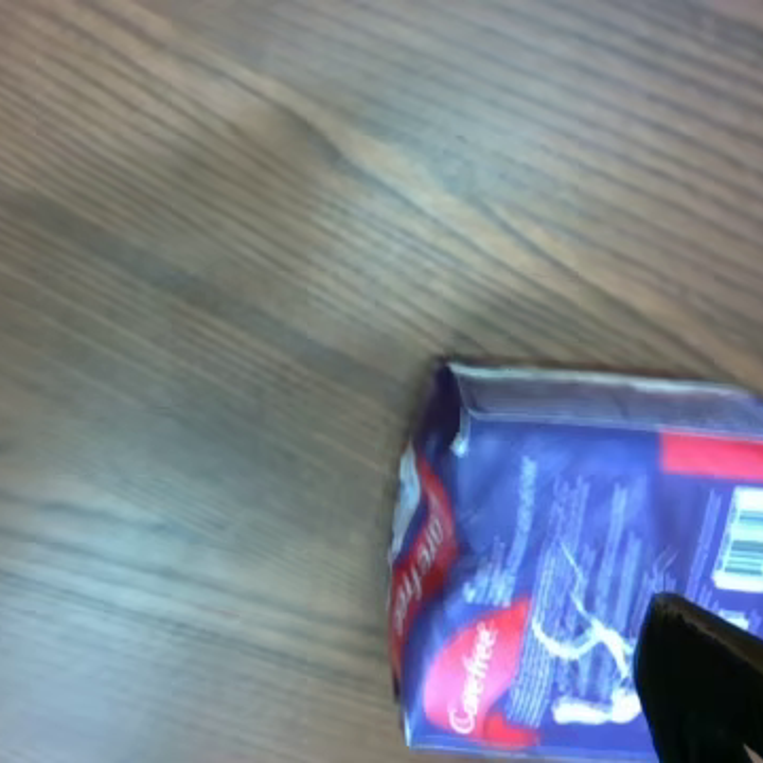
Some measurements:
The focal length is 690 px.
Along the approach direction, how far is the package at pixel <607, 488> past the fingertips in centimeters? Round it. Number only.
Answer:
10
Along the approach direction, how far is the barcode at pixel <761, 507> past the fingertips in centimeters? Round it. Number only.
Answer:
10
how much left or right till im lined up with the barcode at pixel <761, 507>
In centimeters, please. Round it. Number only. Use signs: + is left.
Answer:
-14
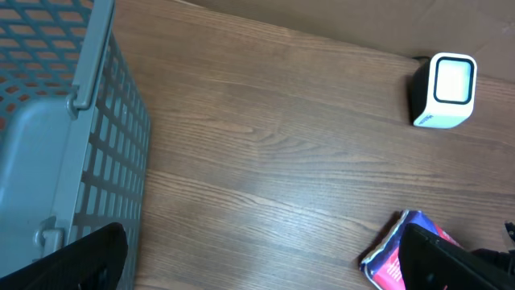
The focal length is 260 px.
Along the approach direction, how far is the grey basket at pixel <76, 121> past the fingertips in centimeters? Round it. Number only.
Answer:
12
how much left or right till im lined up with the grey basket at pixel <76, 121>
In centimeters, please. Round it. Number only. Use signs: + is left.
Answer:
15
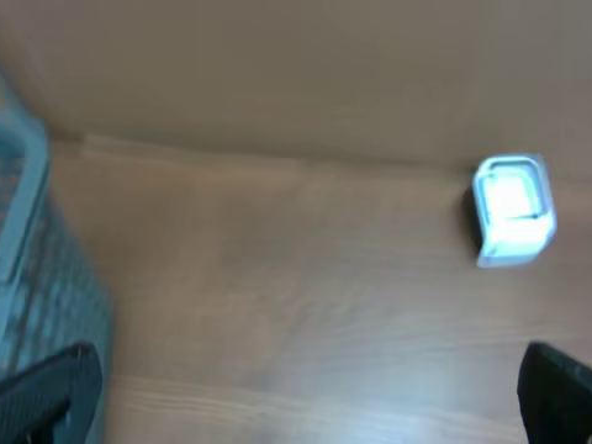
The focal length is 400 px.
Along the approach direction, how far is the grey basket at pixel <9, 297> past the fingertips in centimeters? Round it. Number only.
Answer:
14
how much left or right till im lined up with the grey basket at pixel <9, 297>
In centimeters, please. Round it. Number only. Count left as positive.
Answer:
19
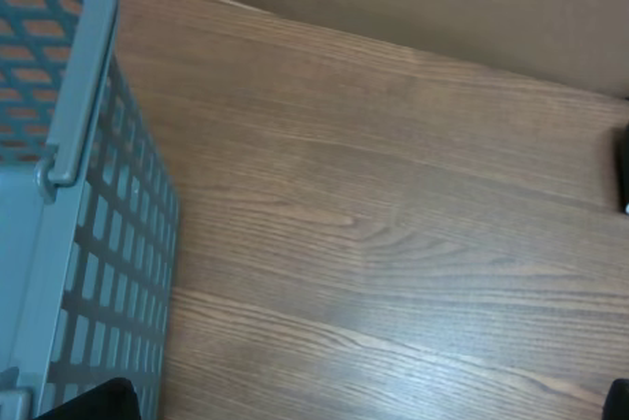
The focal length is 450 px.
Along the approach direction, how far is the grey basket at pixel <52, 204> past the fingertips in centimeters? Round it. Number only.
Answer:
13
how much left or right till im lined up with the grey basket at pixel <52, 204>
In centimeters, please. Round it. Number only. Count left as positive.
Answer:
15
